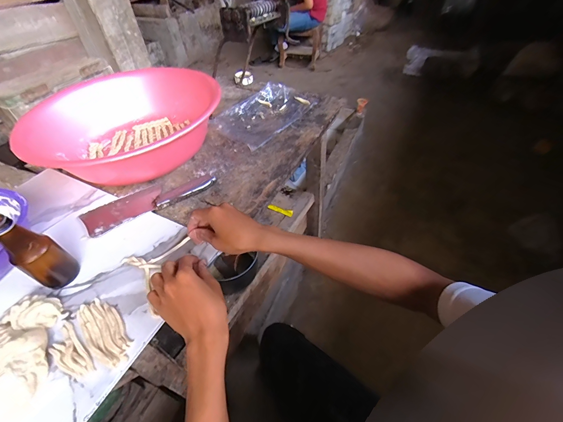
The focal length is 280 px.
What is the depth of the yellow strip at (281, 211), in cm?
99.3
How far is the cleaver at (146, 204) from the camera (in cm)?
54.4
